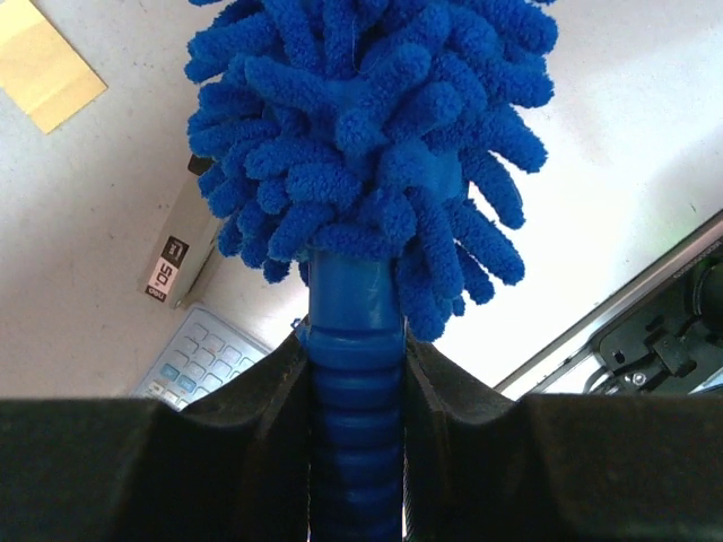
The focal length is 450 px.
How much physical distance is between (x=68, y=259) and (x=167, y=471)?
0.31 meters

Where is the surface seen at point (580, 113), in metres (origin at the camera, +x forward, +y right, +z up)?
(0.314, 0.156, 0.112)

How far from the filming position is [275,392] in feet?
0.27

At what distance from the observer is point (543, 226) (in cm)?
31.2

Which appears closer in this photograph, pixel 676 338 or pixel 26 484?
pixel 26 484

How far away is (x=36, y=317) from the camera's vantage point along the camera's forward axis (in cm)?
29.2

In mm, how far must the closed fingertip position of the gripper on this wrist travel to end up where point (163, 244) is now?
161

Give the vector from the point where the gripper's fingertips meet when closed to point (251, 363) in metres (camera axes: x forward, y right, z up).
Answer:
(0.134, -0.069, -0.041)

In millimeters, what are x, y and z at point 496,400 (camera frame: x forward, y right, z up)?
(79, 24, -23)

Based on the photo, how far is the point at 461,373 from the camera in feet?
0.31

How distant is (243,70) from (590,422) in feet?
0.32

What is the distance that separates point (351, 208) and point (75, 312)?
275 millimetres

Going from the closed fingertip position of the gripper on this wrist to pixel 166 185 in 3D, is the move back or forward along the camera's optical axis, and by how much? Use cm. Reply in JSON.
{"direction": "forward", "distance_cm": 14.8}

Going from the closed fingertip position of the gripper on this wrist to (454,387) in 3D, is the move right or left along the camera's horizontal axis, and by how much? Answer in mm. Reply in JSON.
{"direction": "right", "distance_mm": 20}

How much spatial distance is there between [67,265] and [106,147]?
8.4 centimetres

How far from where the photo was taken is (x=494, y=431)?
4.4 centimetres

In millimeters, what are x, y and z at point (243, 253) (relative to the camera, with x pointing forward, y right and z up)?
(113, -30, 4)

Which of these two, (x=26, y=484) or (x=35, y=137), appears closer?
(x=26, y=484)

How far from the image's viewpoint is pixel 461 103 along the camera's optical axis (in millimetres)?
89

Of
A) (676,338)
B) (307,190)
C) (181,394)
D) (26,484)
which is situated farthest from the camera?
(676,338)

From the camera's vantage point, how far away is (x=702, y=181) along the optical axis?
1.048 feet

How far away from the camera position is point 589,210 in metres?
0.31

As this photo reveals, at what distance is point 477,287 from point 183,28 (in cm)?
29.4

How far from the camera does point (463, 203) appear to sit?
0.345 feet

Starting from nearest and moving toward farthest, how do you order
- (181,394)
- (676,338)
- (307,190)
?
(307,190) < (181,394) < (676,338)

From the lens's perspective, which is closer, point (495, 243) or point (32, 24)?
point (495, 243)

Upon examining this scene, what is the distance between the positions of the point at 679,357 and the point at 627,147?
15.3 cm
